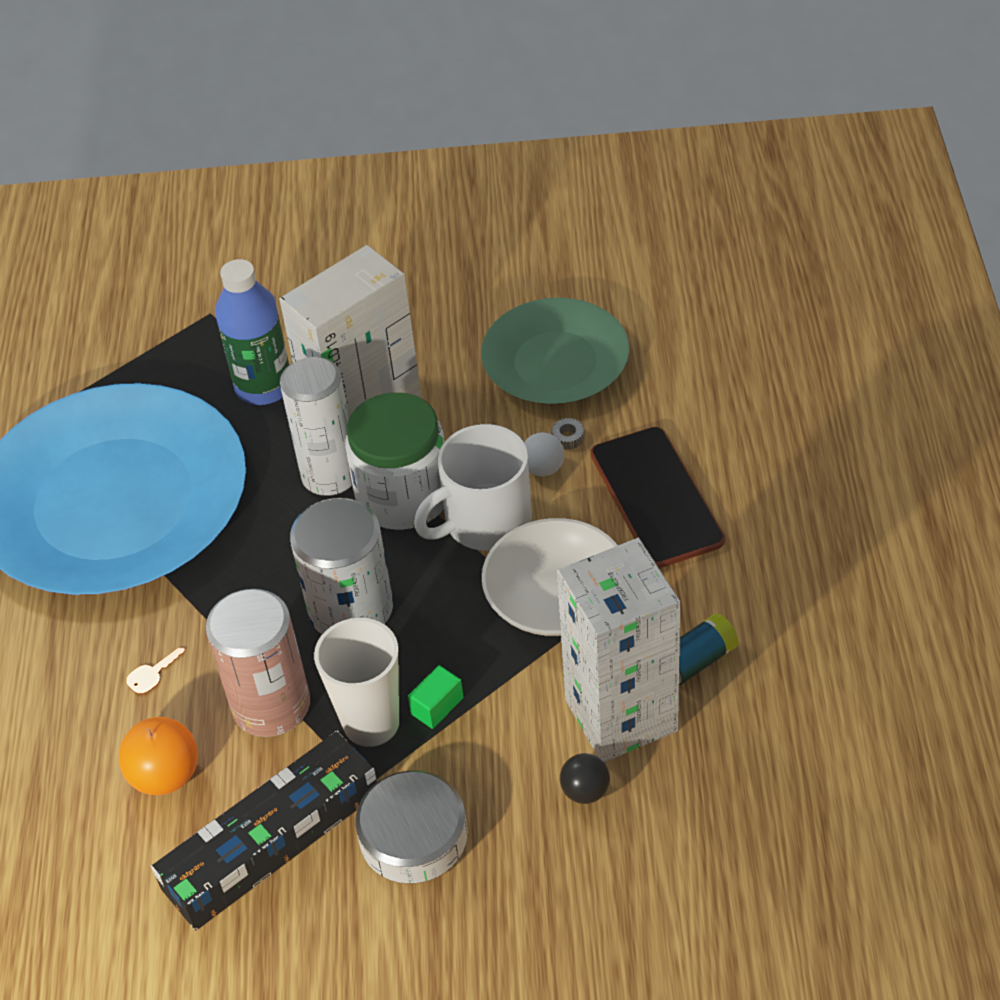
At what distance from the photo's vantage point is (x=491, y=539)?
1618 millimetres

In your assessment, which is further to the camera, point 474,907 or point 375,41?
point 375,41

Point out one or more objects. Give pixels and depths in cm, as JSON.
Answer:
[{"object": "block", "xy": [435, 696], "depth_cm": 149.8}]

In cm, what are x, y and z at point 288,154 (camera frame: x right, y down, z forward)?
(-37.5, -61.3, 326.6)

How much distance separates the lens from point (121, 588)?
5.245 ft

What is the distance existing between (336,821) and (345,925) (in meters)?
0.088

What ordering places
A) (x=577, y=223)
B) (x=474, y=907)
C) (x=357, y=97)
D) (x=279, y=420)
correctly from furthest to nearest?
(x=357, y=97) > (x=577, y=223) > (x=279, y=420) > (x=474, y=907)

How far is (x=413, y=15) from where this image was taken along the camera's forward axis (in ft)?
11.514

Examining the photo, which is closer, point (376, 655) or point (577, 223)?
point (376, 655)

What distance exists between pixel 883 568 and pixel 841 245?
0.411 metres

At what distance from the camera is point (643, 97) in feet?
10.845

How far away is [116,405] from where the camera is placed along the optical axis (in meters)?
1.751

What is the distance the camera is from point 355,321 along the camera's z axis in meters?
1.621

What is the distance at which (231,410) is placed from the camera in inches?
69.28

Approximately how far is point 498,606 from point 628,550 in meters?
0.201

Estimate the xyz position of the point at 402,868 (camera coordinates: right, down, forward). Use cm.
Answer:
(-7.4, 28.0, 140.1)

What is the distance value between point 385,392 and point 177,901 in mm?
529

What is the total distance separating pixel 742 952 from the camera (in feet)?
4.493
